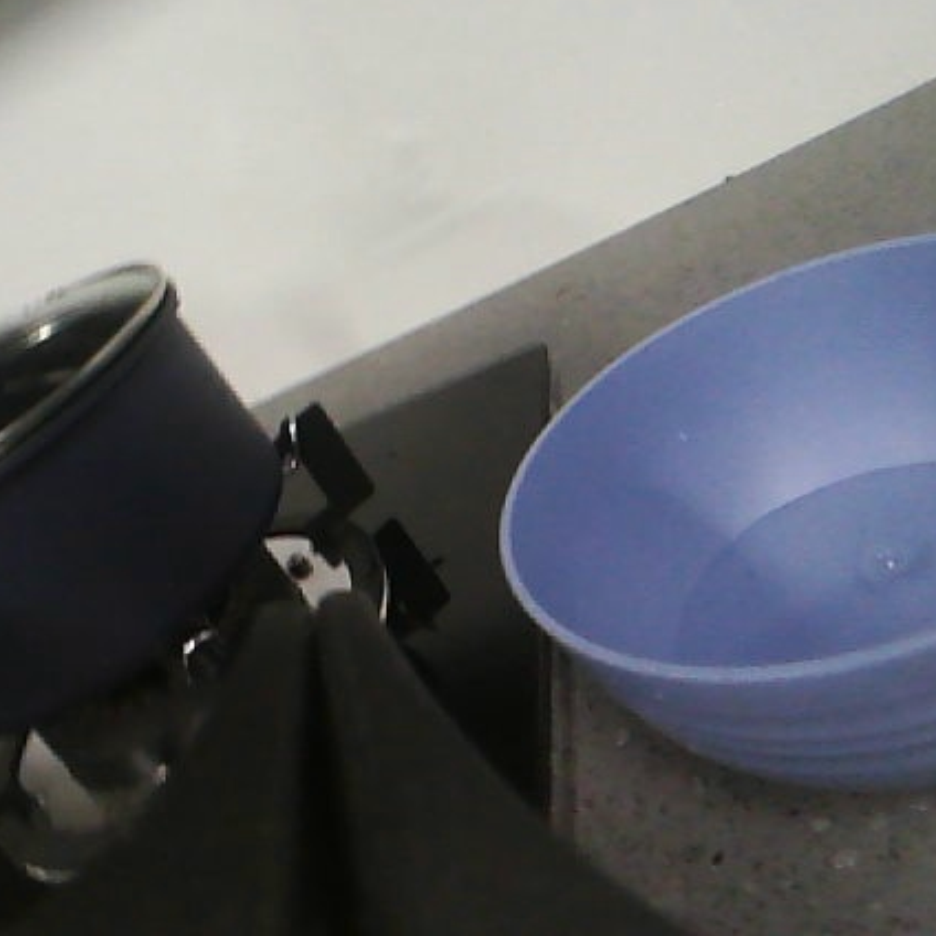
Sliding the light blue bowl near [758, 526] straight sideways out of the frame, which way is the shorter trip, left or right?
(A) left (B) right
(B)
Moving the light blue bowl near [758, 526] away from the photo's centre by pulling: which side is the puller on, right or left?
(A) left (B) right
(B)
